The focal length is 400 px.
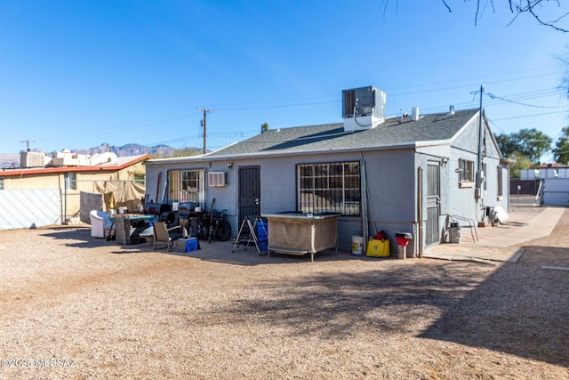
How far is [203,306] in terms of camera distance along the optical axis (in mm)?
5352

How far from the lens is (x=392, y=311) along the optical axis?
16.6 ft

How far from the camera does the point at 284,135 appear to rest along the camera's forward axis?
50.2 feet

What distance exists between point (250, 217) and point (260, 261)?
246 cm

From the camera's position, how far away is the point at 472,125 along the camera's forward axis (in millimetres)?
13492

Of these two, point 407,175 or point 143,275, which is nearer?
point 143,275

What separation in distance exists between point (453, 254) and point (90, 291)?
23.9 ft

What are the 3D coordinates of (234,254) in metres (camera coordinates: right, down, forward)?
(-1.20, 1.53, 9.60)

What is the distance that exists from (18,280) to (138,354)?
456 cm

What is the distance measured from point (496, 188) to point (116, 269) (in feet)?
50.3

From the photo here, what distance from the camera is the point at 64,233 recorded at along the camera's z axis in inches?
550

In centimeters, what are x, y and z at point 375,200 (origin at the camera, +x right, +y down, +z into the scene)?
(213, 25, 939)

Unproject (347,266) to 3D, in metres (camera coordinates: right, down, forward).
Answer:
(1.26, 1.54, 8.09)

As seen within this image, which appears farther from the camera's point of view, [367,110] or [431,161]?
[367,110]

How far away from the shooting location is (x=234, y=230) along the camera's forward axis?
11.9 meters

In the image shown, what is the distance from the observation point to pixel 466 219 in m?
11.9

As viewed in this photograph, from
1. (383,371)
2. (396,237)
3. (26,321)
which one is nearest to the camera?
(383,371)

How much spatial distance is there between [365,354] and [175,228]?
8.53m

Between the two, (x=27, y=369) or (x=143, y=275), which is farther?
(x=143, y=275)

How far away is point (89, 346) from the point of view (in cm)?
400

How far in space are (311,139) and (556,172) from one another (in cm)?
2777

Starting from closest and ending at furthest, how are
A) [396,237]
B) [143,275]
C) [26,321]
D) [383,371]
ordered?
[383,371], [26,321], [143,275], [396,237]

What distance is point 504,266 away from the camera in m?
7.78
